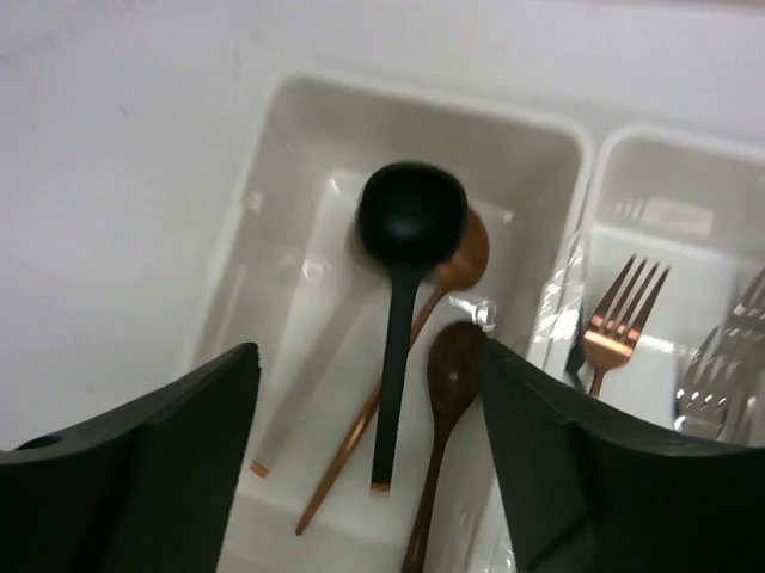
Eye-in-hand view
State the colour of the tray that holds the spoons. The tray is white.
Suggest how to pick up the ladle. Grip it around the middle of its long, thin handle and lift it straight up.
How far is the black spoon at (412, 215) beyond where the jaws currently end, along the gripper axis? Around 4.1 in forward.
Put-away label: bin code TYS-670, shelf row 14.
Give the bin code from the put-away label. The bin code is TYS-670.
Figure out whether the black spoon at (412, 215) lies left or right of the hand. Should be right.
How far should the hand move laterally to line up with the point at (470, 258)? Around 2.1 in to the right.
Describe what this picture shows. A gripper is positioned above white trays on a pale surface, with a black ladle and brown spoons in one tray and forks in the one beside it.
